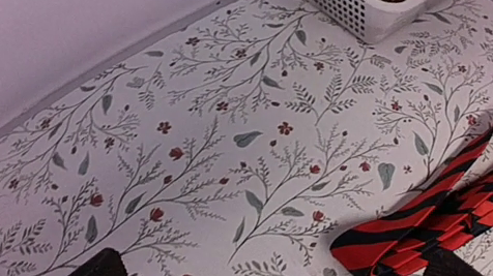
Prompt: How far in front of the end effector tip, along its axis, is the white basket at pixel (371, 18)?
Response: approx. 0.362 m

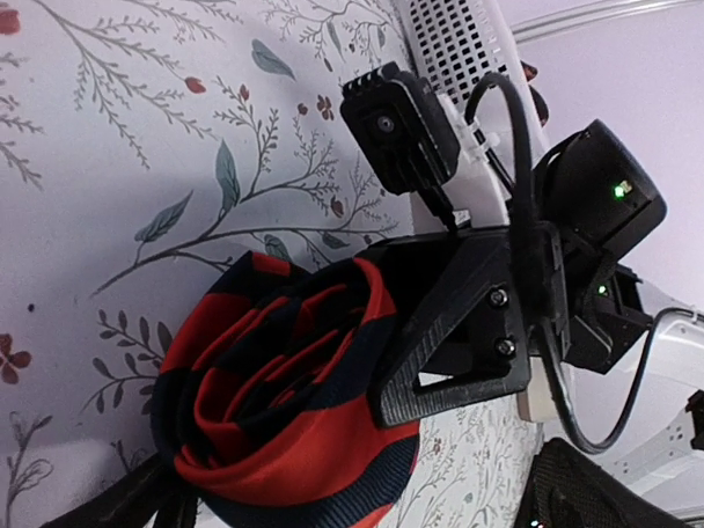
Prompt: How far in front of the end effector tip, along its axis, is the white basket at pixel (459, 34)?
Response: approx. 0.323 m

